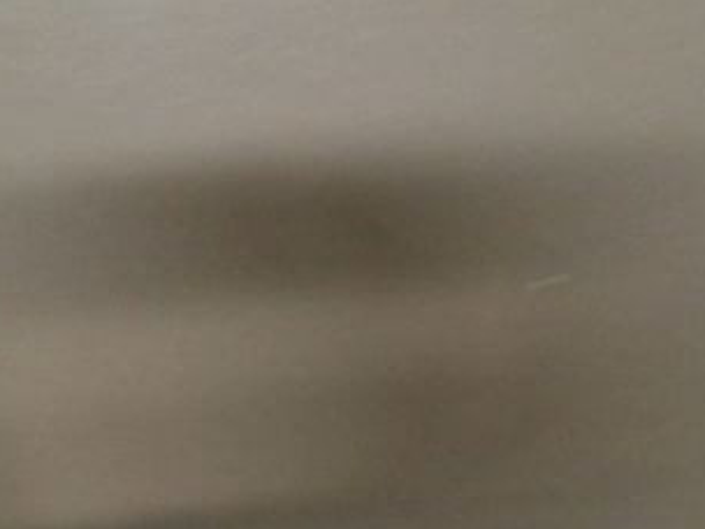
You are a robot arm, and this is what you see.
The estimated depth of the point at 172,80 from the camera is 0.192m.
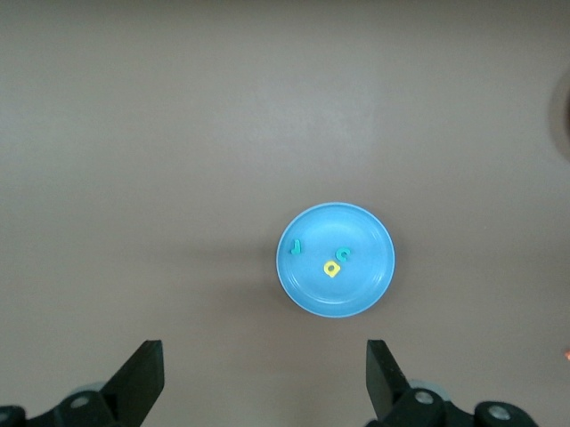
The estimated depth of the point at 26,403 from the camera is 0.661m.
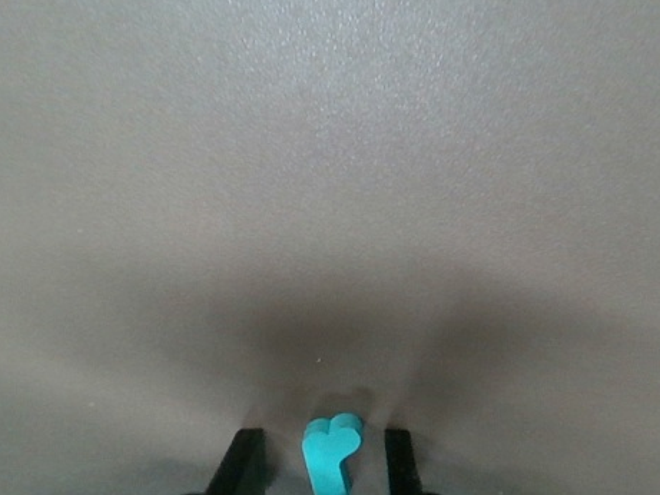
The estimated depth of the point at 78,428 from the camera is 0.156m.
